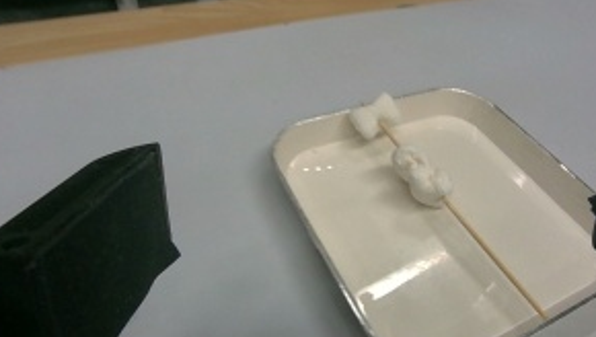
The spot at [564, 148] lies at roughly 27.5 cm from the camera.
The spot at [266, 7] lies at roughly 42.3 cm from the camera.
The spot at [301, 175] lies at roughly 24.5 cm from the camera.
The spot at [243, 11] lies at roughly 41.4 cm from the camera.
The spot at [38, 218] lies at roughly 6.6 cm from the camera.
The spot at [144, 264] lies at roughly 8.5 cm from the camera.
